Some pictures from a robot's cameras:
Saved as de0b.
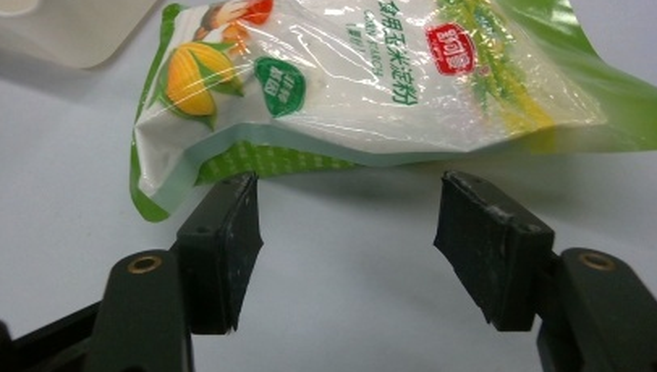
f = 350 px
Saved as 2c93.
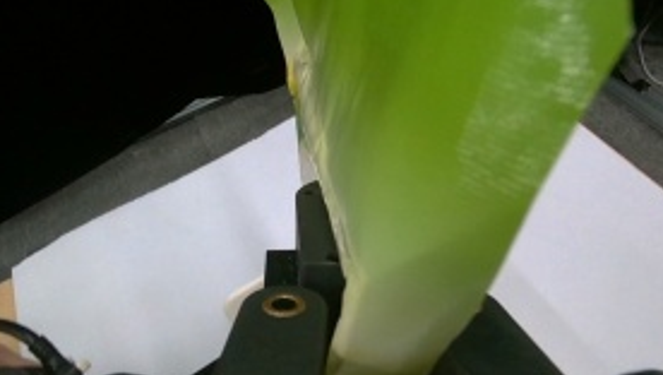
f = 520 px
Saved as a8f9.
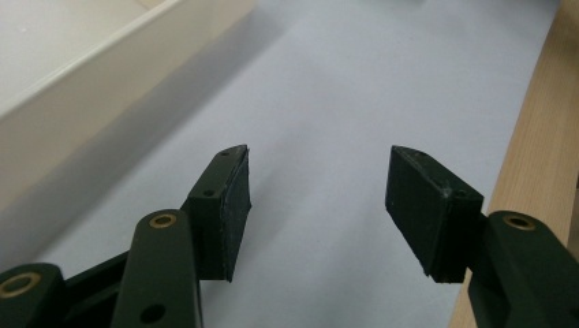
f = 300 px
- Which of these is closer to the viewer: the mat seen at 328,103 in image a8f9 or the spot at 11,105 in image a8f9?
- The spot at 11,105 in image a8f9.
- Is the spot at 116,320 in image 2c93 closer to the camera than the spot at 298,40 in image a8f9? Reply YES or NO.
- NO.
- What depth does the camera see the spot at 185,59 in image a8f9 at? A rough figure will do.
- 152 mm.
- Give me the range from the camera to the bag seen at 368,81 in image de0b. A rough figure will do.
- 151 mm.
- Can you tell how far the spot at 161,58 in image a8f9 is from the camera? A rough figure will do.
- 132 mm.
